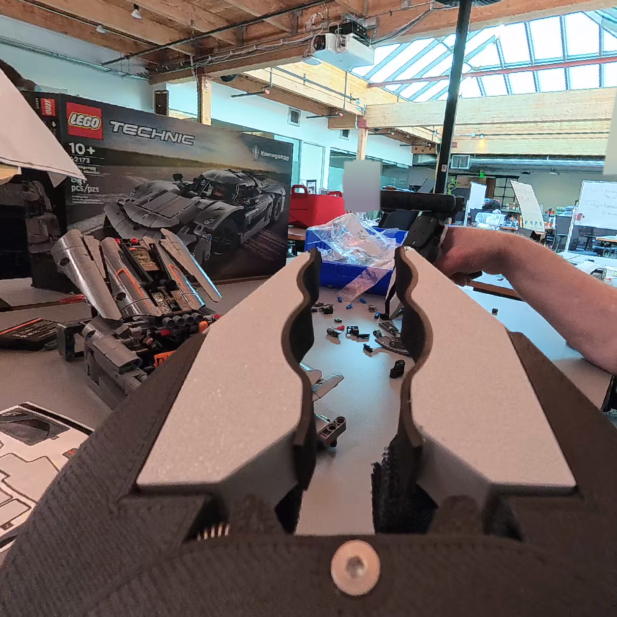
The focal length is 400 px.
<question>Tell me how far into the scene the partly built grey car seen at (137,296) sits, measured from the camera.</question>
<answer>35.0 centimetres</answer>
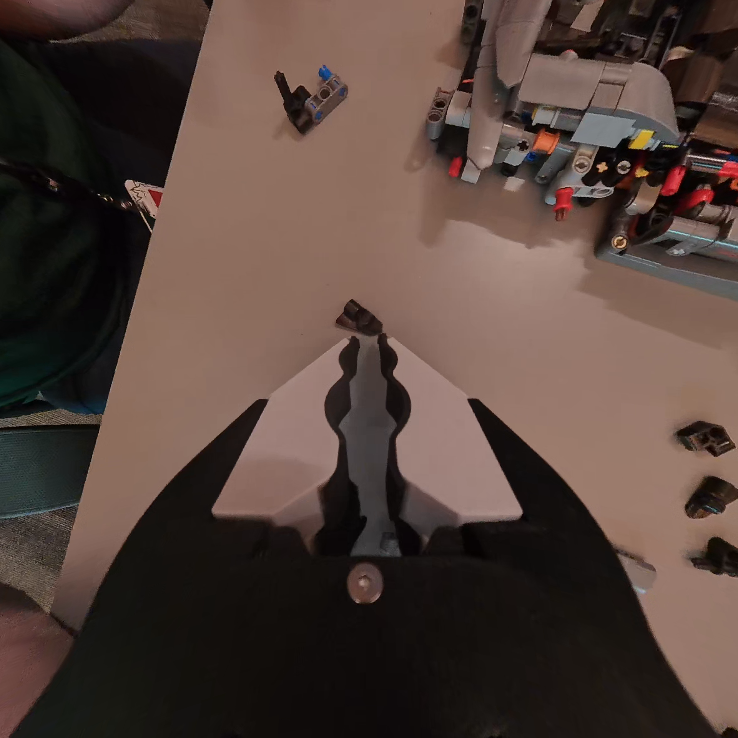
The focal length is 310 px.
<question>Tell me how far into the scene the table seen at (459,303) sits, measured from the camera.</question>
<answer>15.9 centimetres</answer>
